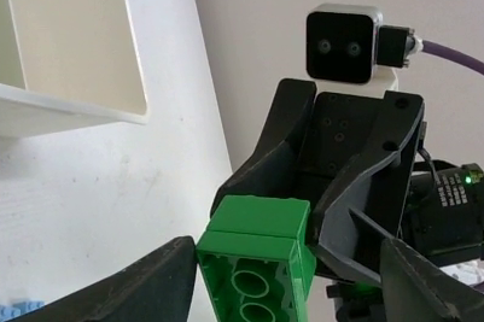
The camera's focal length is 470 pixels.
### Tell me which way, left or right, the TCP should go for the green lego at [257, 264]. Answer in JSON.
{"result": "left"}

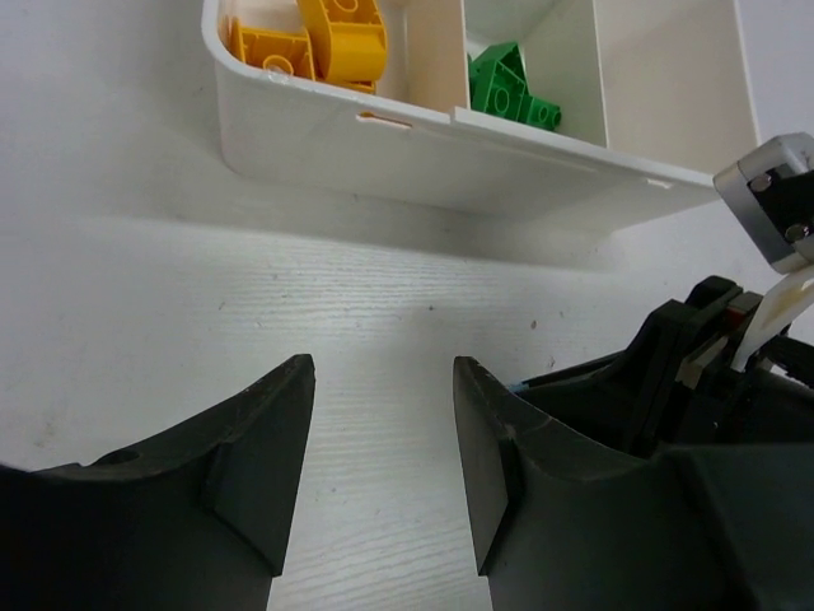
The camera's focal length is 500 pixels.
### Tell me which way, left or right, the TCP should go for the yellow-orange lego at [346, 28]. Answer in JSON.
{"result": "left"}

